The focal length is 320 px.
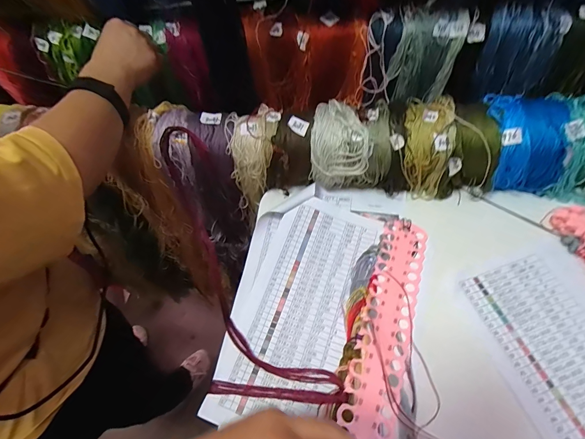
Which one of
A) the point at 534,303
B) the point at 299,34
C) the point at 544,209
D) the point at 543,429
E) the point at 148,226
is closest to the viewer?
the point at 543,429

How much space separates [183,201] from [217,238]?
0.317 feet

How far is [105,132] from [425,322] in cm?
42.8

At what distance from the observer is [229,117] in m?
0.458

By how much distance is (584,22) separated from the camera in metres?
0.430

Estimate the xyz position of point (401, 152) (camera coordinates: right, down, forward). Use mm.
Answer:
(142, -86, 414)

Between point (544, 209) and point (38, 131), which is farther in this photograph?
point (544, 209)

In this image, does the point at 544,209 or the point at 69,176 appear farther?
the point at 544,209

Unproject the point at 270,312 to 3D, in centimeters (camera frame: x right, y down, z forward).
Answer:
(-2.6, 11.4, 39.0)

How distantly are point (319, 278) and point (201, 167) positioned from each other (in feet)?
0.763

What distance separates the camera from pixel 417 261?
1.332 feet

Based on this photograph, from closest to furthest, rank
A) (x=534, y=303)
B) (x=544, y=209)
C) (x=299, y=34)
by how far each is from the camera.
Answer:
1. (x=534, y=303)
2. (x=544, y=209)
3. (x=299, y=34)

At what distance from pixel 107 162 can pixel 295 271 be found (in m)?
0.264

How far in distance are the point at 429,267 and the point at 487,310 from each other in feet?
0.263

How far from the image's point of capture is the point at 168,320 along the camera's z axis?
1.364 meters

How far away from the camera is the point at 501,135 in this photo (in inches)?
15.46

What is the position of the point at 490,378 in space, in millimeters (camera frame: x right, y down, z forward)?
(208, 168, 323)

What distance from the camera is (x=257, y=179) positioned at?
0.471m

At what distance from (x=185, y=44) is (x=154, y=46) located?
0.055 m

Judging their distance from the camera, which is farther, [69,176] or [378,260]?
[378,260]

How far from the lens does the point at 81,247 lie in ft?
2.031

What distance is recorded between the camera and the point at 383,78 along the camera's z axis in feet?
1.683

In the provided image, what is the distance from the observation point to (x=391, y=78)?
51.5cm
